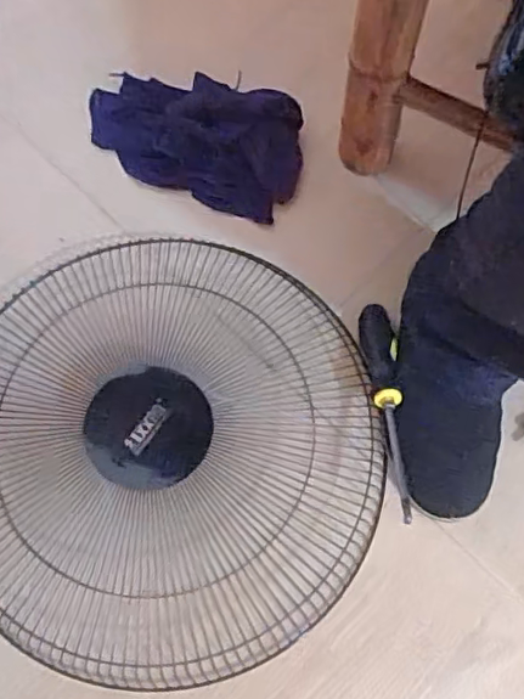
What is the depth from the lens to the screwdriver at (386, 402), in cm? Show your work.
Edges: (379, 305), (404, 523)
Actual size across the view ≈ 18.7 cm
Size in pixels = √((404 - 379)² + (523 - 305)²) = 219 px
Focal length ≈ 680 px
Depth = focal length × actual size / size in pixels = 680 × 18.7 / 219 = 58.1 cm
